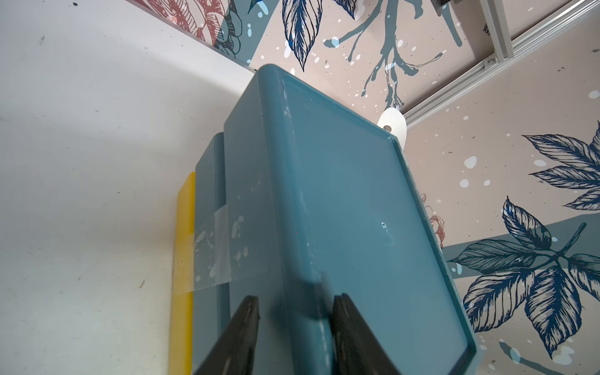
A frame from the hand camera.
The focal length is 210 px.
| the yellow strip at column 180, row 357 distance (gripper tips) | 17.2 cm |
